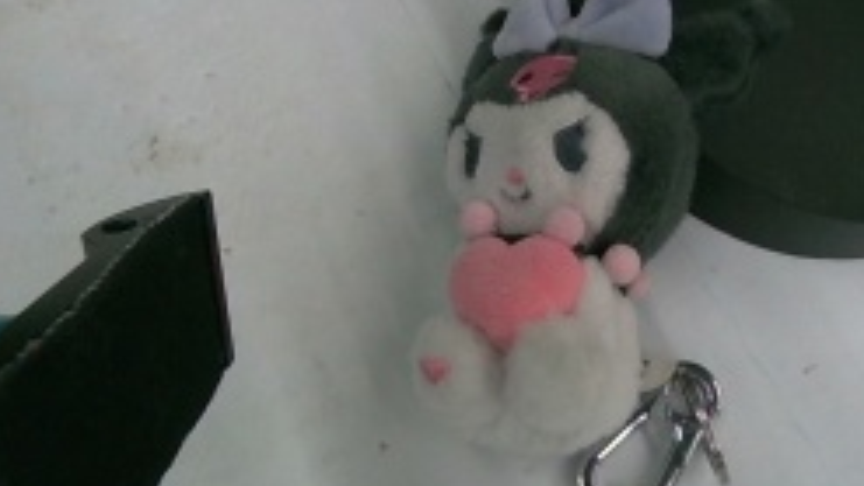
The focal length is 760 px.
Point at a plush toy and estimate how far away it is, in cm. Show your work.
Location: (589, 85)
Edges: (449, 153), (667, 238)
Span in pixels = √((667 - 449)² + (238 - 153)²) = 234 px
Actual span ≈ 5.8 cm
Distance = focal length × actual span / span in pixels = 760 × 5.8 / 234 = 18.8 cm
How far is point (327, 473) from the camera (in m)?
0.190
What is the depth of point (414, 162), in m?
0.229
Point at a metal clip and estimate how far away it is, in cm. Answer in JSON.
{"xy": [687, 393], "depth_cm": 20.6}
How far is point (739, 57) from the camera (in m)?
0.197
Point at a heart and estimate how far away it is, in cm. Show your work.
Location: (515, 284)
Edges: (461, 313), (565, 249)
Span in pixels = √((565 - 461)² + (313 - 249)²) = 122 px
Actual span ≈ 2.7 cm
Distance = focal length × actual span / span in pixels = 760 × 2.7 / 122 = 16.8 cm
